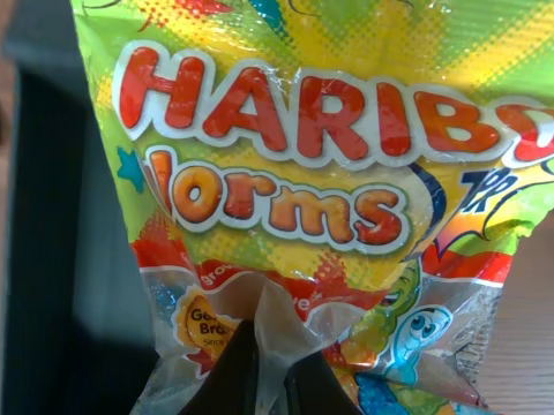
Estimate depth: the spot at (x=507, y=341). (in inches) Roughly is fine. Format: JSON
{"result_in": 10}
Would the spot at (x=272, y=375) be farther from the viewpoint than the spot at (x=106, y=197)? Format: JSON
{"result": false}
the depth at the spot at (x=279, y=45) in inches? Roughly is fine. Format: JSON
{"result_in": 4}
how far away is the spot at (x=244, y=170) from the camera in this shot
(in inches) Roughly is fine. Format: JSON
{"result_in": 4}
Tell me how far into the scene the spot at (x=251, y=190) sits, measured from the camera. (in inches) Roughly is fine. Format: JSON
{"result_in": 4}
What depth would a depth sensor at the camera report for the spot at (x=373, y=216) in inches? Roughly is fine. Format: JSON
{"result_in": 4}
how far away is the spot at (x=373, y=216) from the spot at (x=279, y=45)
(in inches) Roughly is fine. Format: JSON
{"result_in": 2}
